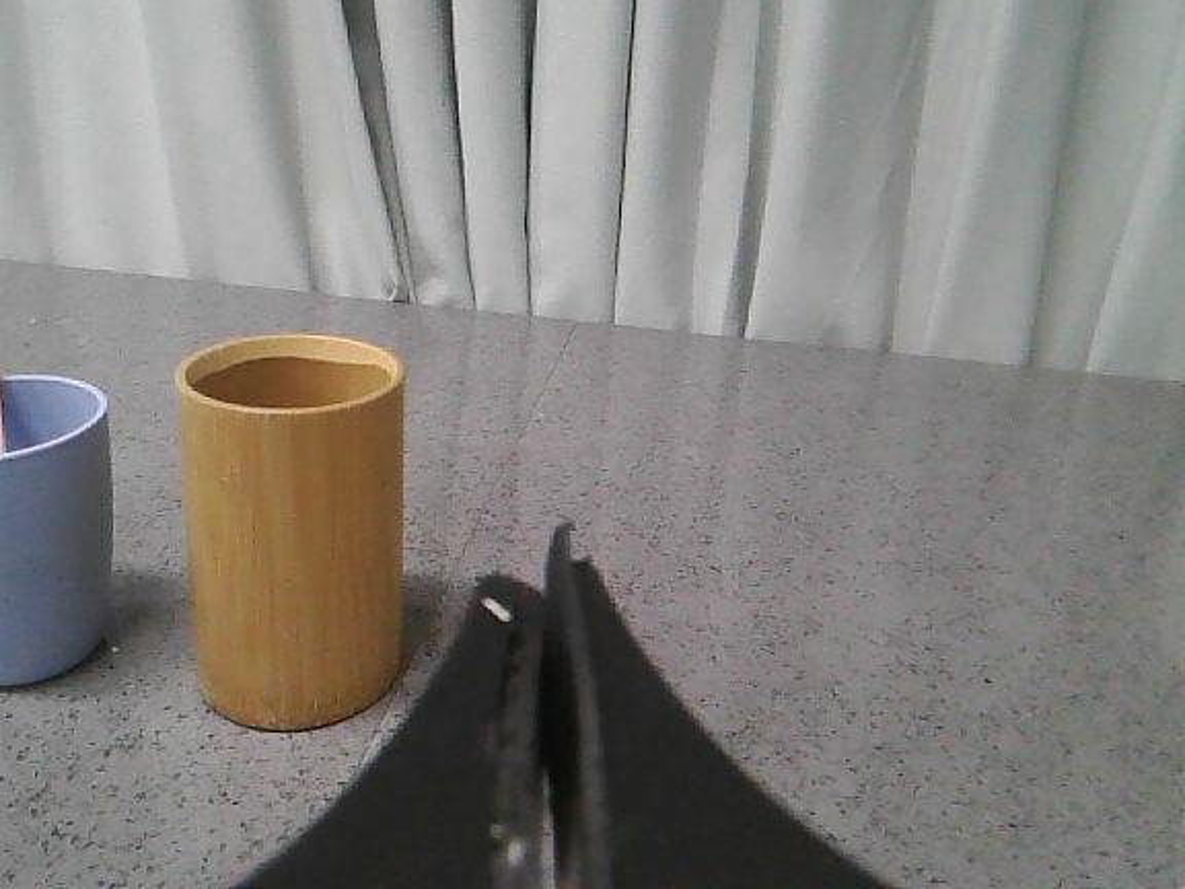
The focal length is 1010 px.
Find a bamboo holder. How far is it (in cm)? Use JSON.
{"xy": [291, 416], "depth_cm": 33.7}
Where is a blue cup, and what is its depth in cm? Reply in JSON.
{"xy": [3, 534], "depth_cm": 36.4}
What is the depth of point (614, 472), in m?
0.593
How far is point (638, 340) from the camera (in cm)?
81.0
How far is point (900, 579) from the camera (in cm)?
49.8
